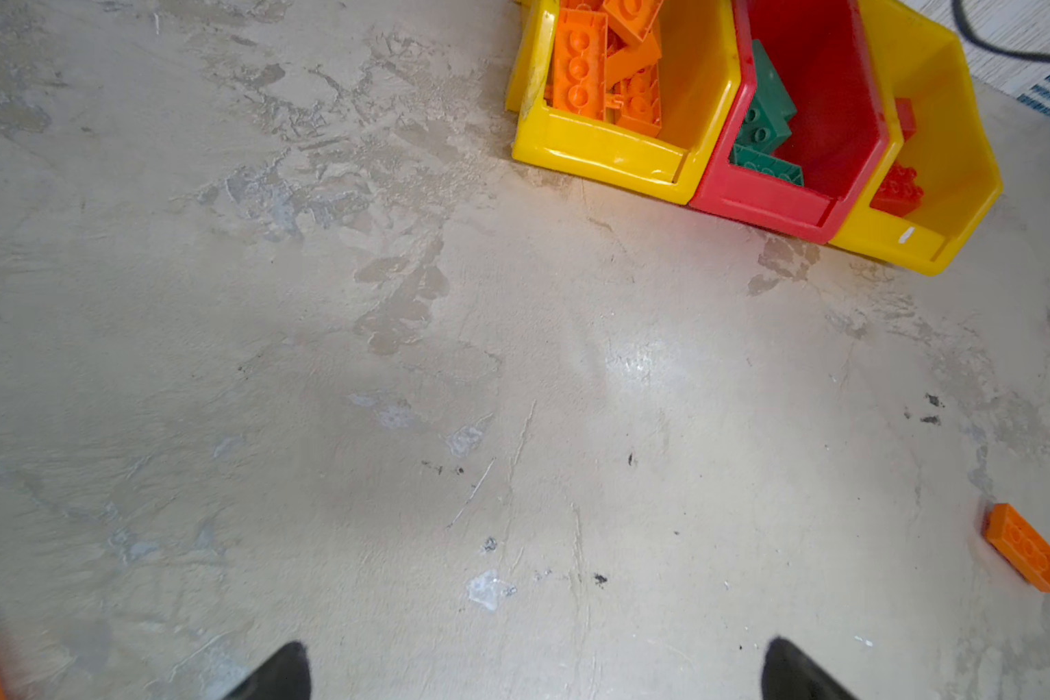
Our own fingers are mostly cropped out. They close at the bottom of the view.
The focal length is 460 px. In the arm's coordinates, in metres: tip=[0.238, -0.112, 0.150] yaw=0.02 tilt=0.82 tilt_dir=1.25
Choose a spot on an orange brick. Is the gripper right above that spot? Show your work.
Orange brick: at (1010, 535)
Where the gripper would land: (431, 598)
Error right in the image ≈ 0.433 m
Error up in the image ≈ 0.029 m
Image right, in the arm's axes = (cos(yaw), sin(yaw)) = (cos(0.02), sin(0.02)) = (1.000, 0.020)
Image up, in the arm's axes = (-sin(yaw), cos(yaw)) = (-0.020, 1.000)
Move = error right * image right + error up * image up = 0.433 * (1.000, 0.020) + 0.029 * (-0.020, 1.000) = (0.432, 0.038) m
Target = tip + move = (0.238, -0.112) + (0.432, 0.038) = (0.670, -0.074) m
Distance to move = sqrt(0.432^2 + 0.038^2) = 0.434 m
Lined up (within 0.02 m)? 0.434 >= 0.02, so no
